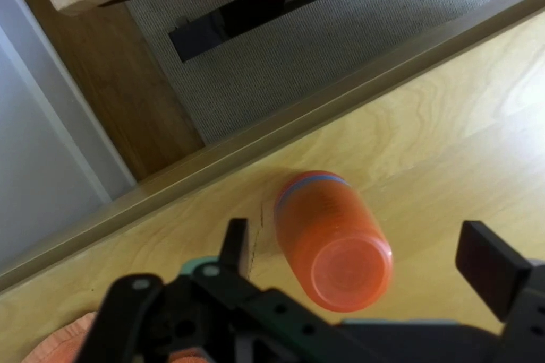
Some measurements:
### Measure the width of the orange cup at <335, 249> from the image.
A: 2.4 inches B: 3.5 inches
A

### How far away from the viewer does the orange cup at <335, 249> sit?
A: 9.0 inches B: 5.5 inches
A

